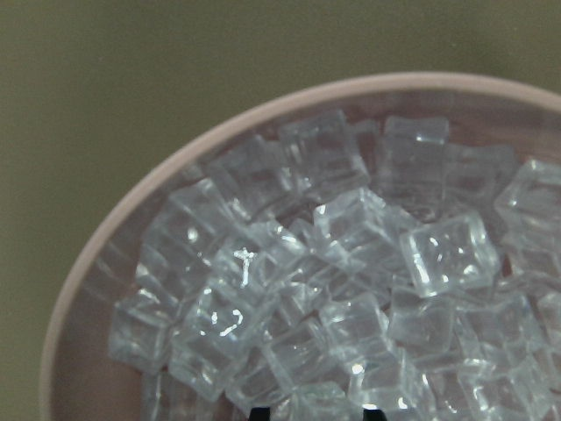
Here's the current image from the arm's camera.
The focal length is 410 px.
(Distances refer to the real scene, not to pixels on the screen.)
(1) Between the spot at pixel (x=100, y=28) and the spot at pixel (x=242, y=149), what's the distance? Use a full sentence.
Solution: As the crow flies, the spot at pixel (x=100, y=28) to the spot at pixel (x=242, y=149) is 4.3 inches.
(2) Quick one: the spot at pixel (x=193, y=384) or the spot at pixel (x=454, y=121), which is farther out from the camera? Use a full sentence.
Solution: From the camera's viewpoint, the farther of the spot at pixel (x=454, y=121) and the spot at pixel (x=193, y=384) is the spot at pixel (x=193, y=384).
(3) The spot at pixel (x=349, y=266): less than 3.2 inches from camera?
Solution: Nope.
